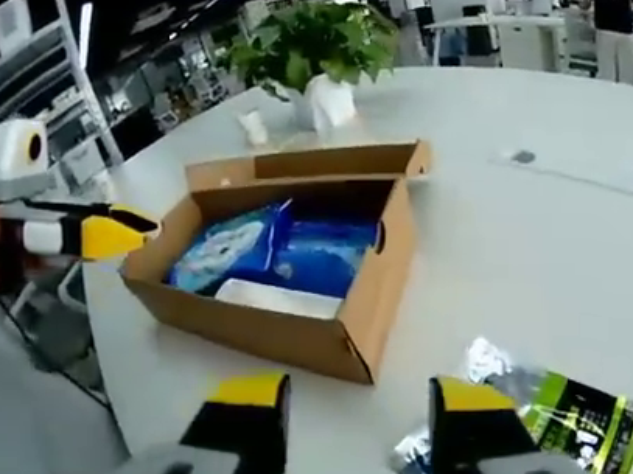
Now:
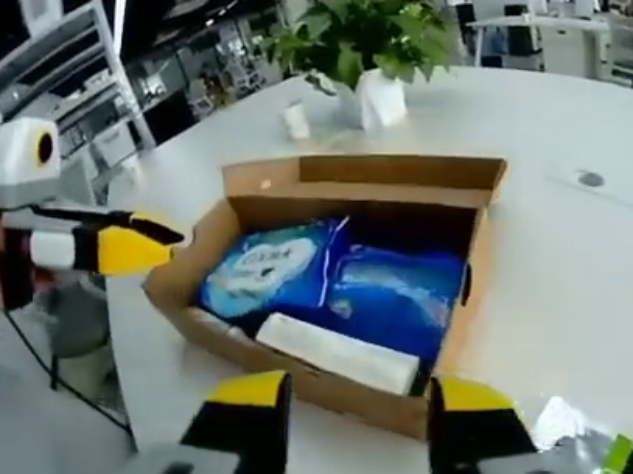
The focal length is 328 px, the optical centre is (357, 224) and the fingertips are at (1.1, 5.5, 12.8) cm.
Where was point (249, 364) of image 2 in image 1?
[211, 326]
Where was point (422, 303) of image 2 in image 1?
[349, 260]
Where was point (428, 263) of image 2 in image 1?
[356, 229]
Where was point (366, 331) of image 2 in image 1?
[302, 284]
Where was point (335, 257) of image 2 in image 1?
[279, 231]
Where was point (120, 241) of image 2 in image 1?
[101, 228]
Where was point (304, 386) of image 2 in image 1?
[254, 336]
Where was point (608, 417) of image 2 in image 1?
[536, 356]
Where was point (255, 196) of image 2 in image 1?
[215, 190]
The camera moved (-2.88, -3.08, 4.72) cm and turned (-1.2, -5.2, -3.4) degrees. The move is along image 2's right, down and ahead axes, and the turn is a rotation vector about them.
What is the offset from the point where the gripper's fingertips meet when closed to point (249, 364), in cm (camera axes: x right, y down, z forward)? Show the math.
Match in image 1: (211, 326)
Lens distortion: large, but it mostly cancels out here
Without the rotation = (211, 326) rotated by (1.2, 5.2, 3.4) degrees = (241, 307)
Parallax in y = 307 - 364 = -57 px
Pixels from centre = 307 - 224 = 83 px
Depth = (focal length * move down - pixels from centre * move ahead) / parallax = (328 * (-3.08) - 83 * 4.72) / (-57) = (-1010.24 - 391.76) / (-57) = -1402 / (-57) = 24.6 cm
Right of the camera: about -9.0 cm
Down from the camera: about 11.7 cm
From the fingertips = (right, down, depth) - fingertips = (-9.0, 11.7, 24.6) - (1.1, 5.5, 12.8) = (-10.1, 6.2, 11.8) cm
Would the fingertips close on that exact spot? no
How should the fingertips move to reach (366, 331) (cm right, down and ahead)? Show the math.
Match in image 1: (302, 284)
Lens distortion: small
Without the rotation = (302, 284) rotated by (1.2, 5.2, 3.4) degrees = (329, 274)
Parallax in y = 274 - 331 = -57 px
Pixels from centre = 274 - 224 = 50 px
Depth = (focal length * move down - pixels from centre * move ahead) / parallax = (328 * (-3.08) - 50 * 4.72) / (-57) = (-1010.24 - 236) / (-57) = -1246.24 / (-57) = 21.9 cm
Right of the camera: about 0.6 cm
Down from the camera: about 7.5 cm
From the fingertips = (right, down, depth) - fingertips = (0.6, 7.5, 21.9) - (1.1, 5.5, 12.8) = (-0.5, 2.0, 9.1) cm
Would the fingertips close on that exact spot? no
